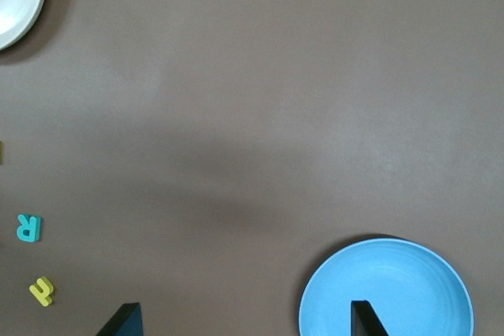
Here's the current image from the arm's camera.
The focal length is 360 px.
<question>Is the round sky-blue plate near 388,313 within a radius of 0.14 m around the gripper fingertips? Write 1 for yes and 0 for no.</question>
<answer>0</answer>
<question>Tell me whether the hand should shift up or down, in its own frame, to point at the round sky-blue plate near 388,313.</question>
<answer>down</answer>
